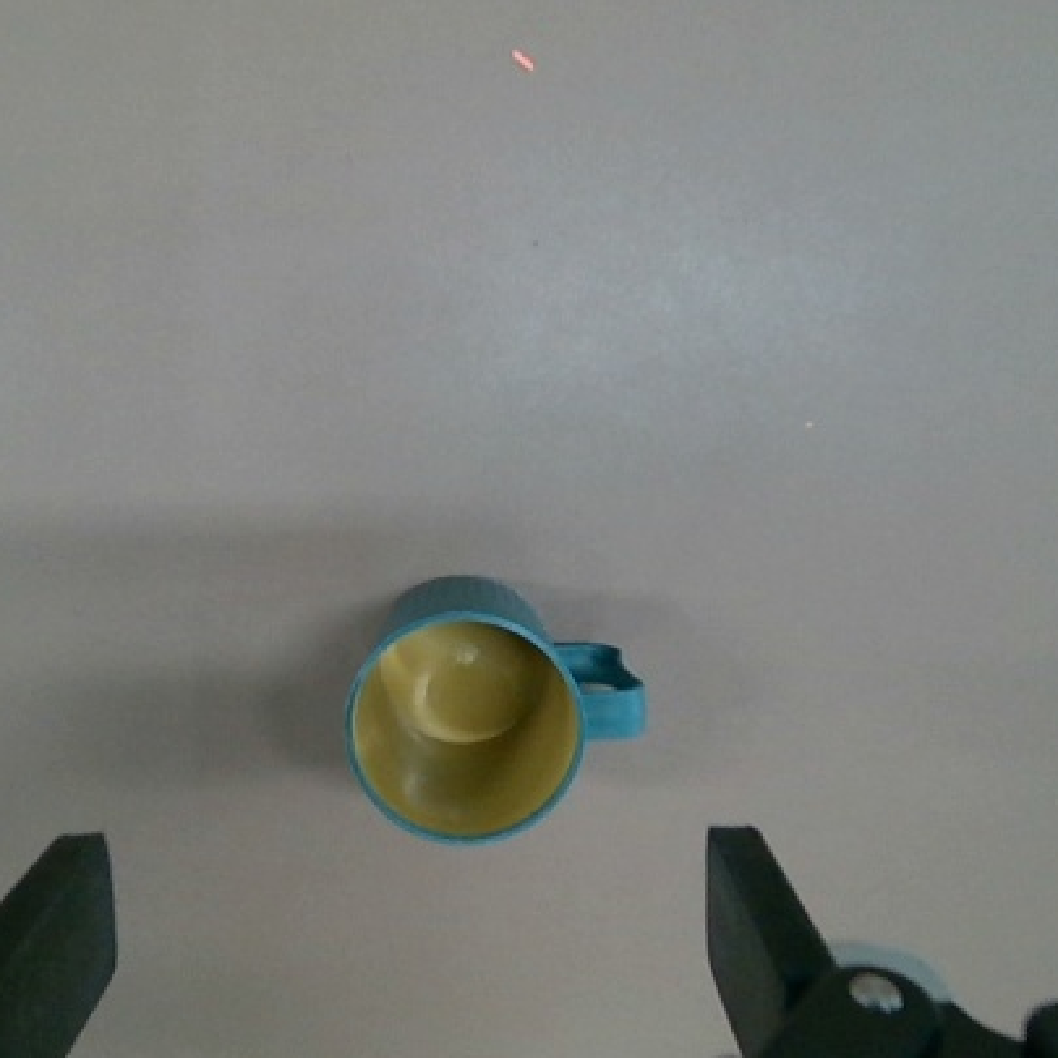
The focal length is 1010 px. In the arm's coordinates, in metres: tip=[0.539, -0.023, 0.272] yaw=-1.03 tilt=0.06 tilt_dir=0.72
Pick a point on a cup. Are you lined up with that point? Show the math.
Cup: pixel (463, 740)
Spot straight below the gripper: (446, 619)
Gap right in the image ~ 0.004 m
Gap up in the image ~ -0.061 m
Image right, in the arm's axes = (cos(yaw), sin(yaw)) = (cos(-1.03), sin(-1.03)) = (0.515, -0.857)
Image up, in the arm's axes = (-sin(yaw), cos(yaw)) = (0.857, 0.515)
Move = gap right * image right + gap up * image up = 0.004 * (0.515, -0.857) + (-0.061) * (0.857, 0.515) = (-0.050, -0.035) m
New position = tip + move = (0.539, -0.023) + (-0.050, -0.035) = (0.489, -0.058) m
Distance to move = sqrt((-0.050)**2 + (-0.035)**2) = 0.061 m
Lined up (within 0.02 m)? 0.061 >= 0.02, so no
